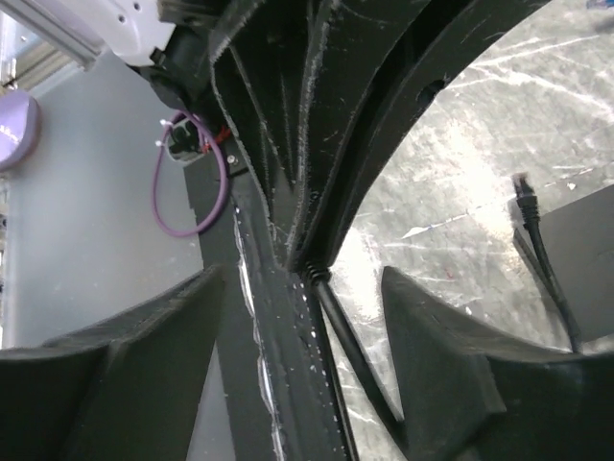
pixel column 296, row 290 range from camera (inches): 15.9
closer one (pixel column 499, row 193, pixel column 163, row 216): pixel column 499, row 193
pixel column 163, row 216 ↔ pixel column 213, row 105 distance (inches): 6.4
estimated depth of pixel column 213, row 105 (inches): 17.9
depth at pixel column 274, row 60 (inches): 4.5
